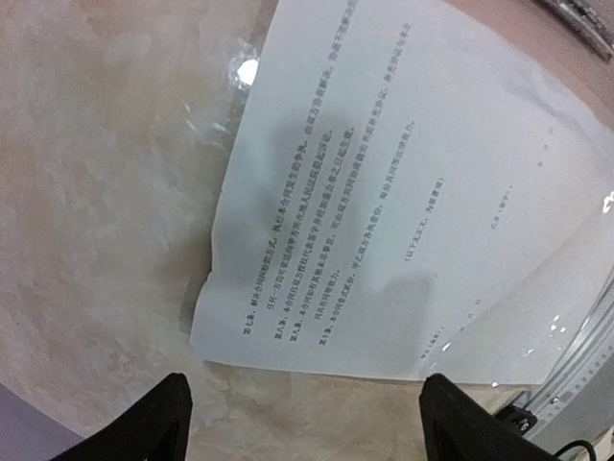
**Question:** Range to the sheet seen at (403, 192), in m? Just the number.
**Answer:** 0.15

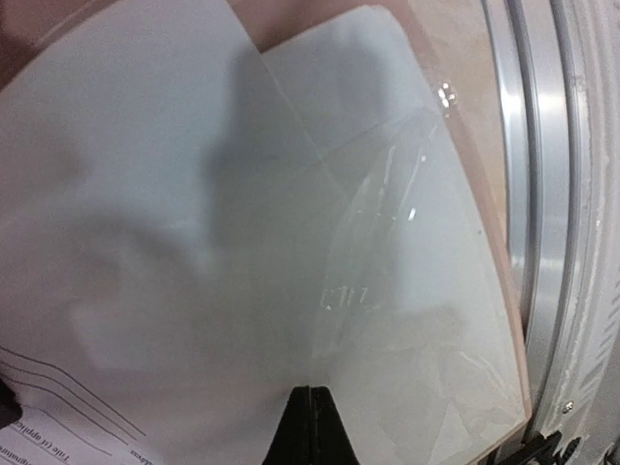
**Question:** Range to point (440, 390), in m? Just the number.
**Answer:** 0.12

